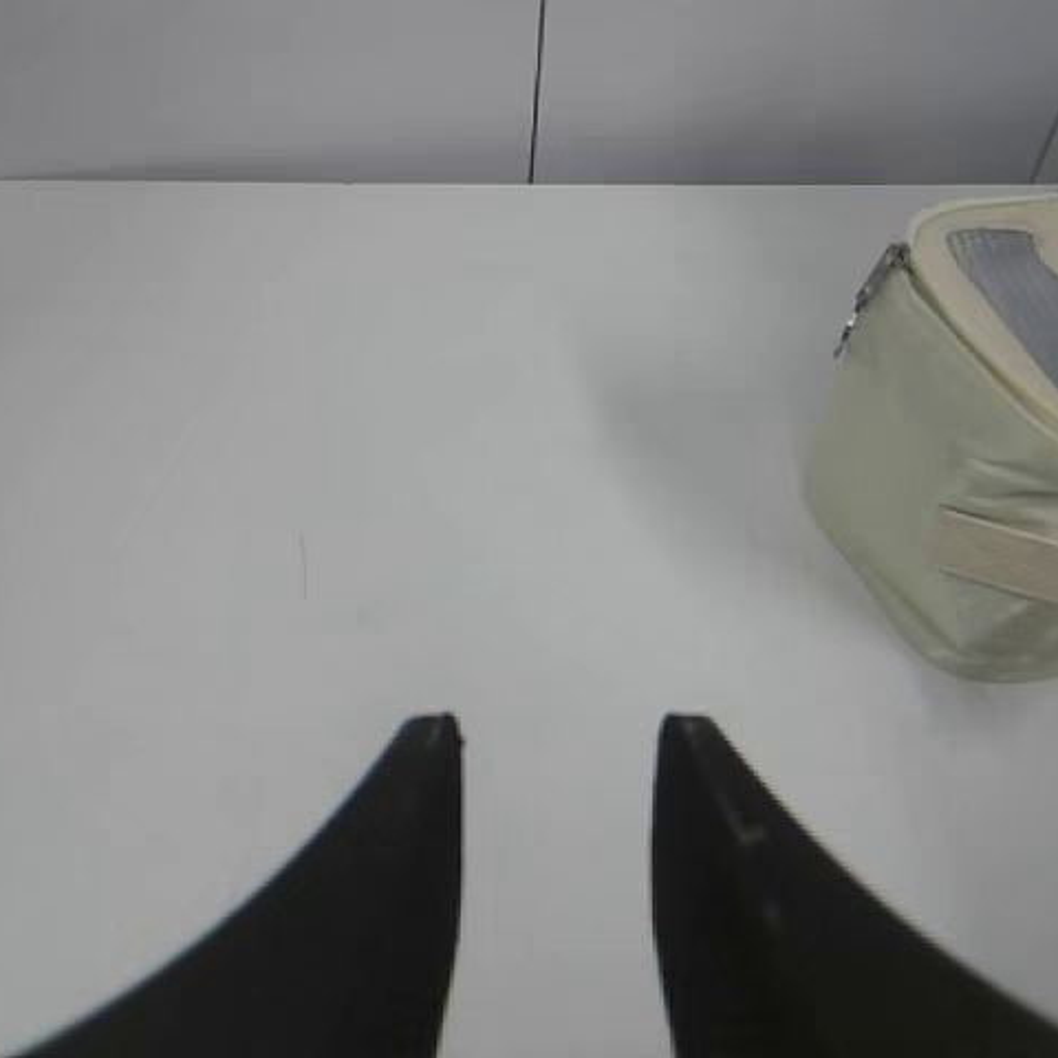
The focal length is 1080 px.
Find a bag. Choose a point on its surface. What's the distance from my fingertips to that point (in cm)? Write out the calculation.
Where the fingertips would meet: at (557, 813), depth ≈ 12.0 cm
Bag: at (1030, 486), depth ≈ 36.8 cm
Forward = object depth − fingertip depth = 36.8 − 12.0 = 24.8 cm
Right of the fingertips ≈ 16.5 cm
Down from the fingertips ≈ -3.8 cm
Straight-line distance = √(forward² + right² + down²) = √(24.8² + 16.5² + (-3.8)²) = 30.0 cm
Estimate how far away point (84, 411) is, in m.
0.510
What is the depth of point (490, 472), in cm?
50.0
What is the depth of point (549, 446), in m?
0.515
